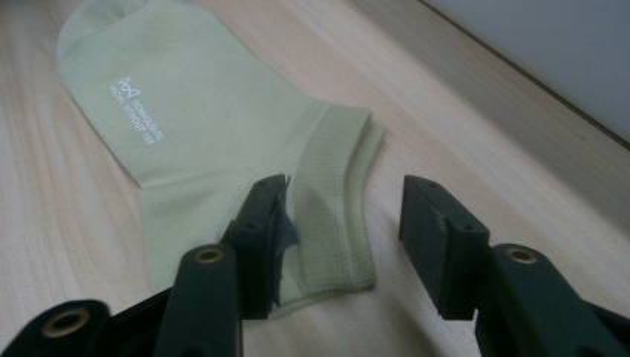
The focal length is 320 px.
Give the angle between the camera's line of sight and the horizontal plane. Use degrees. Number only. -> 63
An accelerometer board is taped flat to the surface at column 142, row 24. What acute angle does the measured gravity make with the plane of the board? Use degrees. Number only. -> 90
